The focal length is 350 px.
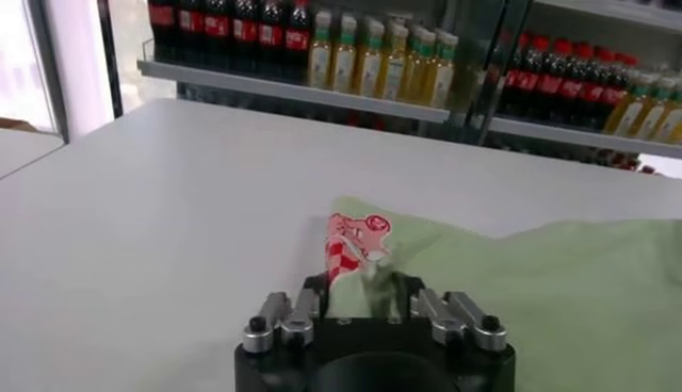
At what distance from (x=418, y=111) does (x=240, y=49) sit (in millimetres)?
532

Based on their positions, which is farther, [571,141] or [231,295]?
[571,141]

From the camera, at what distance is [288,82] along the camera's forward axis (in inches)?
39.27

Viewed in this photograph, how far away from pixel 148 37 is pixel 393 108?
3.619 feet

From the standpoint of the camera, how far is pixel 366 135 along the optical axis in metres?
0.506

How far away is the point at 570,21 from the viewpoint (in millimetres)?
1256

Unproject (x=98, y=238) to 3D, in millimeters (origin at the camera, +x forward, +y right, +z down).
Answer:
(244, -170, 25)

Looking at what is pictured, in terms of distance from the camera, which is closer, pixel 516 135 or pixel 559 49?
pixel 559 49

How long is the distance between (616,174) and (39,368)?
0.698 metres

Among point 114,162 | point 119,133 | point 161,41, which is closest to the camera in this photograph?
point 114,162

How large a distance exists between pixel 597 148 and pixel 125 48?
6.410ft

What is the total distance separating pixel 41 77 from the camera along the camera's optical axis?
1.571m

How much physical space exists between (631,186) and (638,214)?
10.2 centimetres

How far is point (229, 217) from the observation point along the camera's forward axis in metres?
0.290

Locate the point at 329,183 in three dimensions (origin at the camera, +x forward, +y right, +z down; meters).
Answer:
(0.368, -0.012, -0.019)

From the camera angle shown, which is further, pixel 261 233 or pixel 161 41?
pixel 161 41

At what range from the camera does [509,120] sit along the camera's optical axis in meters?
1.060

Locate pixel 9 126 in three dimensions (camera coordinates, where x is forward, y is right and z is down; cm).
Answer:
(161.3, -153.5, -34.8)

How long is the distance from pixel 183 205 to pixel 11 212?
0.374 feet

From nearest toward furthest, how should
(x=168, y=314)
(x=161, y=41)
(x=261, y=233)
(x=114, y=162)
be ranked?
(x=168, y=314) < (x=261, y=233) < (x=114, y=162) < (x=161, y=41)

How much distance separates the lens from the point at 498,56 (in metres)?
0.884

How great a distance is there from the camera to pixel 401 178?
407 mm

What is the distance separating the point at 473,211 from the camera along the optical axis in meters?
0.371
